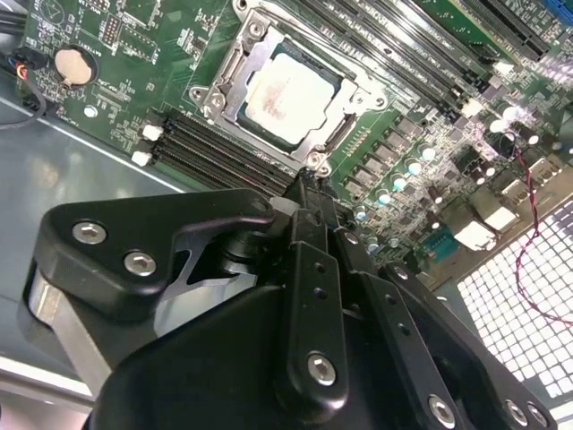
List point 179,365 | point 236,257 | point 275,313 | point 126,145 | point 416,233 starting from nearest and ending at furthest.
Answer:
point 179,365 → point 275,313 → point 236,257 → point 126,145 → point 416,233

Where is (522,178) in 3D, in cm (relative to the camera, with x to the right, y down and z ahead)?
(15.0, -2.2, 22.2)

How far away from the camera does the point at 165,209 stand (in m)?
0.09

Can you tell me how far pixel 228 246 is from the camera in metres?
0.11

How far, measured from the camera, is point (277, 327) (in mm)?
76

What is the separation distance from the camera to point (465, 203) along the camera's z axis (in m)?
0.24

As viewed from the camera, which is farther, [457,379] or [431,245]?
[431,245]

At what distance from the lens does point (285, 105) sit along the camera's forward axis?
0.21 meters

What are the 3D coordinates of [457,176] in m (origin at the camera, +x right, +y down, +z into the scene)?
(0.116, -0.025, 0.238)

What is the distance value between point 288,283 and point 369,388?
0.093 ft

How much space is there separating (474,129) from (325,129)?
93mm

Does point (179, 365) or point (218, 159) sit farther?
point (218, 159)

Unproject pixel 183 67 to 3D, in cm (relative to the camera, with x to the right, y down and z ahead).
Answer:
(-5.8, -8.4, 20.4)

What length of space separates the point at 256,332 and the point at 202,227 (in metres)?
0.03

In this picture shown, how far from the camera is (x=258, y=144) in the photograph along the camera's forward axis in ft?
0.75

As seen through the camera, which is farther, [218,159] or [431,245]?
[431,245]

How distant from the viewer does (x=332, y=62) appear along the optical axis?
19.7 cm

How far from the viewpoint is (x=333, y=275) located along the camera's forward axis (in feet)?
0.30

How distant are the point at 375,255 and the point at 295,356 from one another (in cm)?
23.1

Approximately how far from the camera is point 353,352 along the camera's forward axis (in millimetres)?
79

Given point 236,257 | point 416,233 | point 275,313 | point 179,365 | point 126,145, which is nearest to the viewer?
point 179,365
